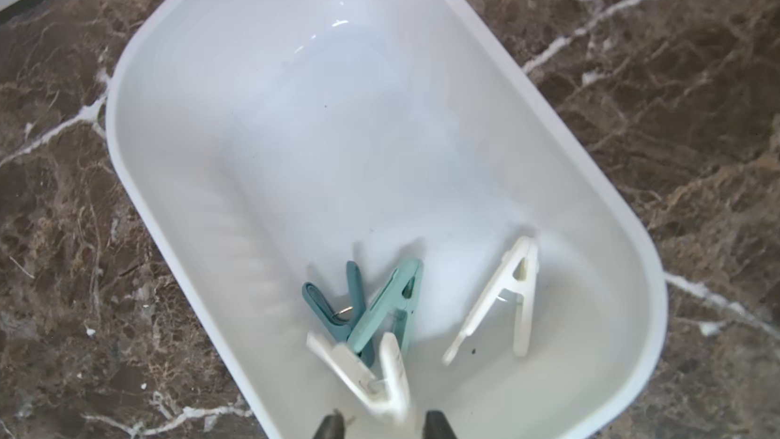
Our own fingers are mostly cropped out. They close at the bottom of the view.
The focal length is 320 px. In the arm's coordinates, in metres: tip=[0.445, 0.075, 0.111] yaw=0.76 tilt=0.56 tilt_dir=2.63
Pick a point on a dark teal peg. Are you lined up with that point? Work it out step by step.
Dark teal peg: at (328, 307)
Going straight down, the gripper lands at: (412, 354)
Gap right in the picture ≈ -0.049 m
Gap up in the picture ≈ 0.025 m
Picture right, in the arm's axes = (cos(yaw), sin(yaw)) = (cos(0.76), sin(0.76)) = (0.725, 0.689)
Picture up, in the arm's axes = (-sin(yaw), cos(yaw)) = (-0.689, 0.725)
Move = gap right × picture right + gap up × picture up = -0.049 × (0.725, 0.689) + 0.025 × (-0.689, 0.725) = (-0.053, -0.016) m
New position = tip + move = (0.445, 0.075) + (-0.053, -0.016) = (0.392, 0.059) m
Length of the move = √((-0.053)² + (-0.016)²) = 0.055 m
Lined up (within 0.02 m)? 0.055 ≥ 0.02, so no
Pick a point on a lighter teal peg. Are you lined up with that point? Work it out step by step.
Lighter teal peg: at (390, 307)
Going straight down, the gripper lands at: (412, 354)
Gap right in the picture ≈ -0.013 m
Gap up in the picture ≈ 0.026 m
Picture right, in the arm's axes = (cos(yaw), sin(yaw)) = (cos(0.76), sin(0.76)) = (0.725, 0.689)
Picture up, in the arm's axes = (-sin(yaw), cos(yaw)) = (-0.689, 0.725)
Move = gap right × picture right + gap up × picture up = -0.013 × (0.725, 0.689) + 0.026 × (-0.689, 0.725) = (-0.027, 0.010) m
New position = tip + move = (0.445, 0.075) + (-0.027, 0.010) = (0.418, 0.085) m
Length of the move = √((-0.027)² + 0.010²) = 0.029 m
Lined up (within 0.02 m)? 0.029 ≥ 0.02, so no
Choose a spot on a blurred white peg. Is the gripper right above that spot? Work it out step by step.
Blurred white peg: at (369, 380)
Going straight down, the gripper lands at: (412, 354)
Gap right in the picture ≈ -0.022 m
Gap up in the picture ≈ -0.010 m
Picture right, in the arm's axes = (cos(yaw), sin(yaw)) = (cos(0.76), sin(0.76)) = (0.725, 0.689)
Picture up, in the arm's axes = (-sin(yaw), cos(yaw)) = (-0.689, 0.725)
Move = gap right × picture right + gap up × picture up = -0.022 × (0.725, 0.689) + (-0.010) × (-0.689, 0.725) = (-0.009, -0.022) m
New position = tip + move = (0.445, 0.075) + (-0.009, -0.022) = (0.436, 0.053) m
Length of the move = √((-0.009)² + (-0.022)²) = 0.024 m
Lined up (within 0.02 m)? 0.024 ≥ 0.02, so no
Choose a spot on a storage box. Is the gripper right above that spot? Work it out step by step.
Storage box: at (137, 177)
Going straight down, the gripper lands at: (412, 354)
Gap right in the picture ≈ -0.125 m
Gap up in the picture ≈ 0.086 m
Picture right, in the arm's axes = (cos(yaw), sin(yaw)) = (cos(0.76), sin(0.76)) = (0.725, 0.689)
Picture up, in the arm's axes = (-sin(yaw), cos(yaw)) = (-0.689, 0.725)
Move = gap right × picture right + gap up × picture up = -0.125 × (0.725, 0.689) + 0.086 × (-0.689, 0.725) = (-0.150, -0.024) m
New position = tip + move = (0.445, 0.075) + (-0.150, -0.024) = (0.295, 0.051) m
Length of the move = √((-0.150)² + (-0.024)²) = 0.152 m
Lined up (within 0.02 m)? 0.152 ≥ 0.02, so no
